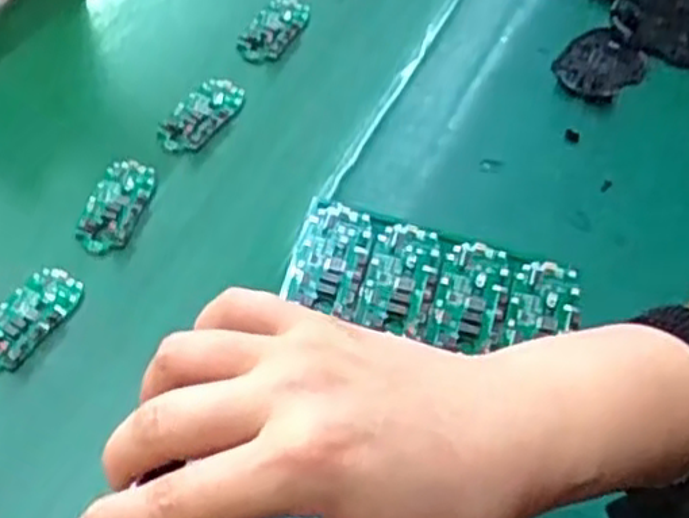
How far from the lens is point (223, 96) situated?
80.4cm

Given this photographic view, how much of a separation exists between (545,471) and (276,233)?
0.537 metres

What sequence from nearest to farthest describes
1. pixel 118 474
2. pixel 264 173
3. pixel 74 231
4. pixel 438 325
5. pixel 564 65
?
1. pixel 118 474
2. pixel 438 325
3. pixel 74 231
4. pixel 264 173
5. pixel 564 65

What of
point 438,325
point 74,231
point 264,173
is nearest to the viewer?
point 438,325

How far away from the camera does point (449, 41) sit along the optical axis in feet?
2.944

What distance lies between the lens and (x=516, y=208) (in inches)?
30.72

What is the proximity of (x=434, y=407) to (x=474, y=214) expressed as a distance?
54.8cm

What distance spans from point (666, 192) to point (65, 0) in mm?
604

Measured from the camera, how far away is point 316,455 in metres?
0.230

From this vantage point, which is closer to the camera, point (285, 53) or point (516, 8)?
point (285, 53)

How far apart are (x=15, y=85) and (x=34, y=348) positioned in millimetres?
321

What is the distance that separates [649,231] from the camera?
80.0cm

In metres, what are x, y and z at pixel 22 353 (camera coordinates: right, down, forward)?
(-0.233, 0.068, 0.617)

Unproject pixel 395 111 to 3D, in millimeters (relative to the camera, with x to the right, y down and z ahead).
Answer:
(47, -139, 856)

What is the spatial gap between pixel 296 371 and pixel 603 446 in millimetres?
95

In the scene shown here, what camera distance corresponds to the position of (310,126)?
2.713 feet

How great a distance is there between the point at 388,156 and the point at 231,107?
0.487 feet

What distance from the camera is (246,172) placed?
0.783 m

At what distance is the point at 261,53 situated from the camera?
2.761 feet

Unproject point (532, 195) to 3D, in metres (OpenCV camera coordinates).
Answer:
(0.162, -0.054, 0.788)

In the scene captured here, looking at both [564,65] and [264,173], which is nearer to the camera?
[264,173]

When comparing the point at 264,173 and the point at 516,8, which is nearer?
the point at 264,173

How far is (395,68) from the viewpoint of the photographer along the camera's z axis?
86.7 cm
